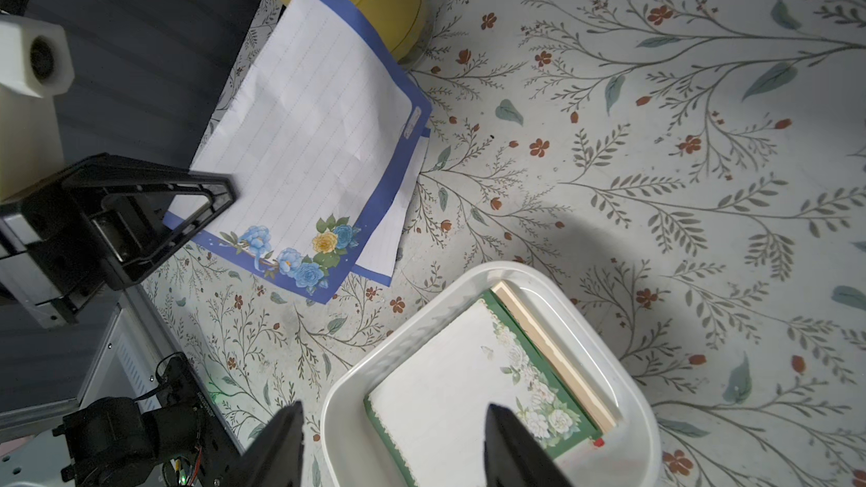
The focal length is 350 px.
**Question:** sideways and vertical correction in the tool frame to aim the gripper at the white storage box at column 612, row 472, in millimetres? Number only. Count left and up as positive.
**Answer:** (-148, -163)

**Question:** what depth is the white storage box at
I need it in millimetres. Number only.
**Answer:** 243

